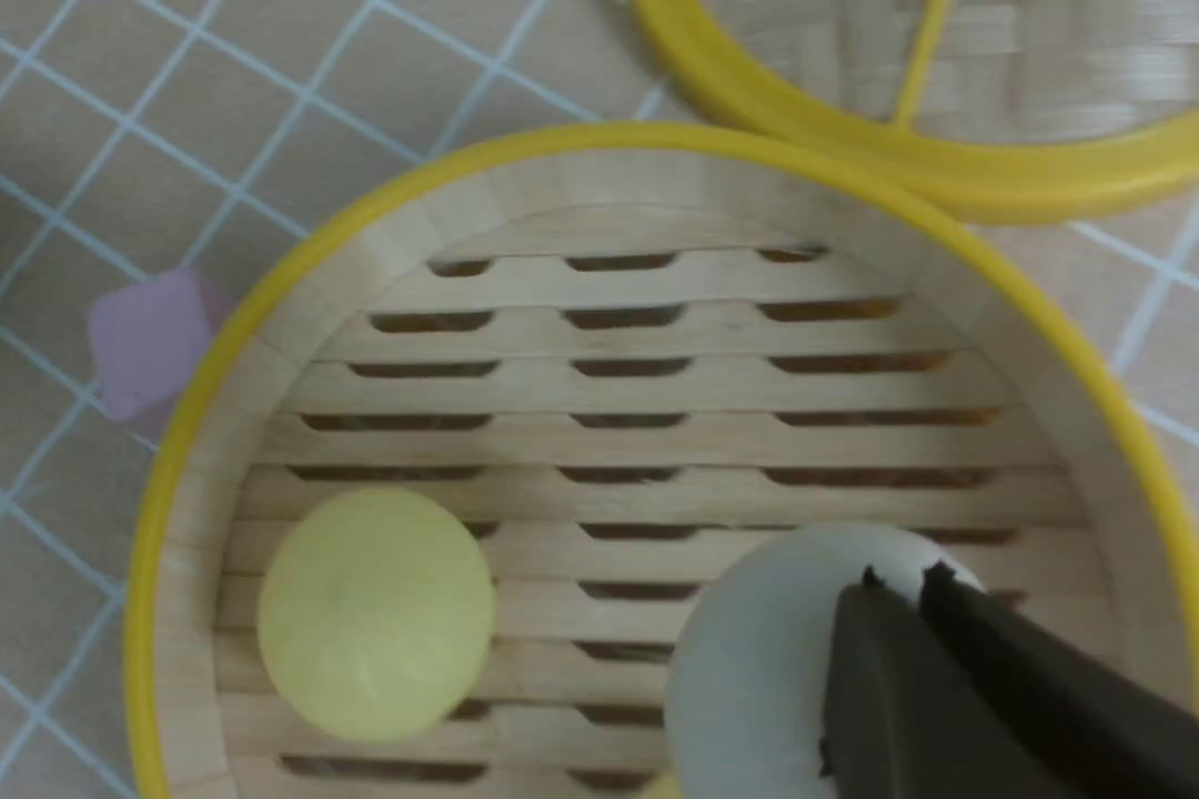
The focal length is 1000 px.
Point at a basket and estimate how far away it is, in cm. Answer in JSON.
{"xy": [638, 334], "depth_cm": 24.6}
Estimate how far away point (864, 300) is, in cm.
23.8
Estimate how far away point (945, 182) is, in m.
0.260
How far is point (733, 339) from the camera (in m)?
0.241
